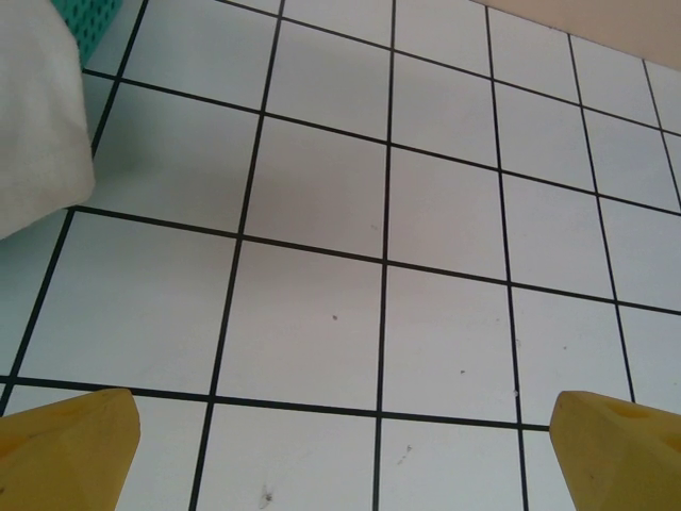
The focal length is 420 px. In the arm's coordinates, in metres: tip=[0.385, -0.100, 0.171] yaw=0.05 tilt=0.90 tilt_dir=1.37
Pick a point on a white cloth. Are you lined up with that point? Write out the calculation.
White cloth: at (37, 117)
Going straight down, the gripper lands at: (258, 424)
Offset right in the picture ≈ -0.104 m
Offset up in the picture ≈ 0.106 m
Picture right, in the arm's axes = (cos(yaw), sin(yaw)) = (cos(0.05), sin(0.05)) = (0.999, 0.050)
Picture up, in the arm's axes = (-sin(yaw), cos(yaw)) = (-0.050, 0.999)
Move = offset right · picture right + offset up · picture up = -0.104 · (0.999, 0.050) + 0.106 · (-0.050, 0.999) = (-0.109, 0.101) m
Goal = tip + move = (0.385, -0.100) + (-0.109, 0.101) = (0.276, 0.001) m
Length of the move = √((-0.109)² + 0.101²) = 0.149 m
Lined up (within 0.02 m)? 0.149 ≥ 0.02, so no
